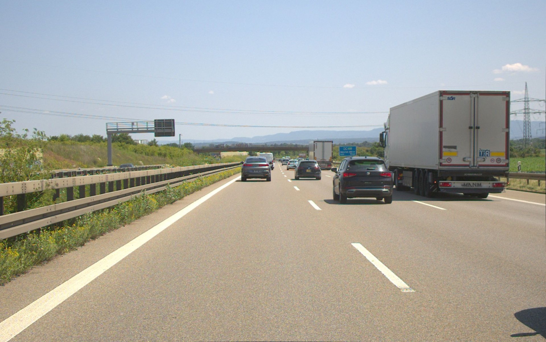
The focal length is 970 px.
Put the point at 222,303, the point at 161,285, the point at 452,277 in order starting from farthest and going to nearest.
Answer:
1. the point at 452,277
2. the point at 161,285
3. the point at 222,303

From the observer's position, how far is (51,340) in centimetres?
823

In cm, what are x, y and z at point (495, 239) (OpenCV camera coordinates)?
(427, 136, 1856)

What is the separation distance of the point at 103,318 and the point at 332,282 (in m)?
3.61

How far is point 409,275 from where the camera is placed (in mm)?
12764

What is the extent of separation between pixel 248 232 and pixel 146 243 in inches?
123

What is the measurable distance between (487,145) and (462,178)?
145 centimetres

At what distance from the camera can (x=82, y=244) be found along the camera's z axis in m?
16.0

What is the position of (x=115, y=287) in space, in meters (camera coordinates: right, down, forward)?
(-1.84, 1.41, 11.53)

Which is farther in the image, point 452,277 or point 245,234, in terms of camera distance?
point 245,234

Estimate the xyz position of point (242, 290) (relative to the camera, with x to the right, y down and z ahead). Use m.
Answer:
(-0.34, 1.42, 11.34)

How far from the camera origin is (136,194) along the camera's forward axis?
25.2 m

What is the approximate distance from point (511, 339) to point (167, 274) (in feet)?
18.9

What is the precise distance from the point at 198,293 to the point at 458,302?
291cm

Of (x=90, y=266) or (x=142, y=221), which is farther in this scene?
(x=142, y=221)

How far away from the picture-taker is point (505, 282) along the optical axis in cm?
1231

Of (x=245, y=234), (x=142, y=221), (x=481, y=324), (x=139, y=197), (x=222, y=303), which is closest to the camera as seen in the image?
(x=481, y=324)

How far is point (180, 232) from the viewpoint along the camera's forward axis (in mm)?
20218

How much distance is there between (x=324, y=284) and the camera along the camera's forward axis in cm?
1189

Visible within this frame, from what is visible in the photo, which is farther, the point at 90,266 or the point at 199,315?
the point at 90,266

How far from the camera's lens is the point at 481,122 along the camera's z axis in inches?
1352

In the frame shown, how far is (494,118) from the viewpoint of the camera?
34348mm

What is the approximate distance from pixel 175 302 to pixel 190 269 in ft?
10.3
